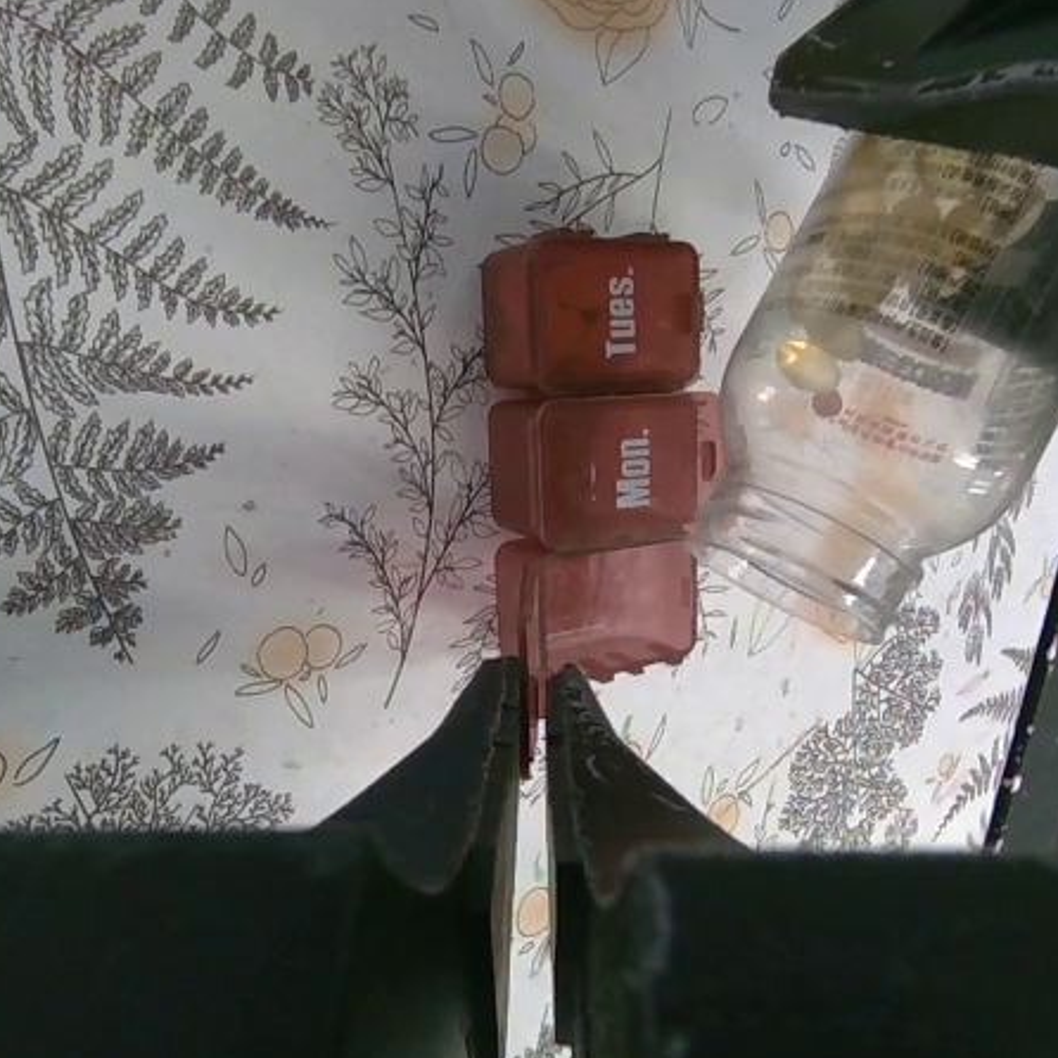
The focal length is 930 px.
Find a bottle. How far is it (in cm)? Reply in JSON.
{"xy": [935, 307], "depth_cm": 13.0}
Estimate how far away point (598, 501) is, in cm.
17.0
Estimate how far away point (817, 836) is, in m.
0.28
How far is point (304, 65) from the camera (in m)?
0.16
